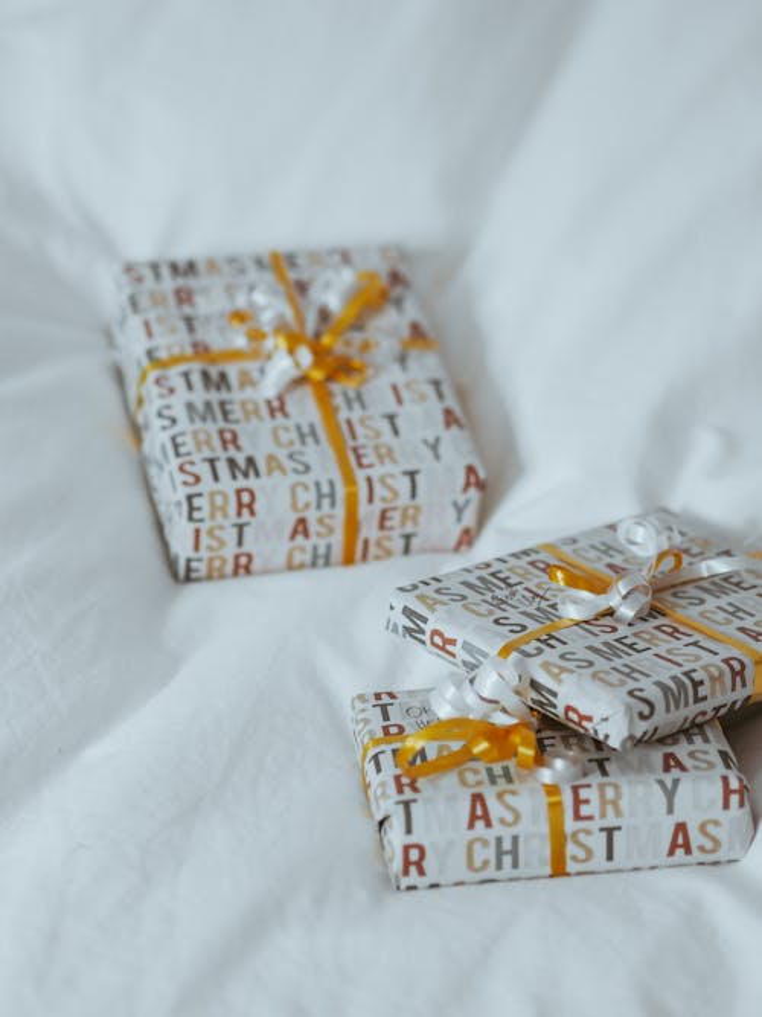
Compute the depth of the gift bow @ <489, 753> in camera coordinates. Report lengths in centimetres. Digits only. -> 91.9
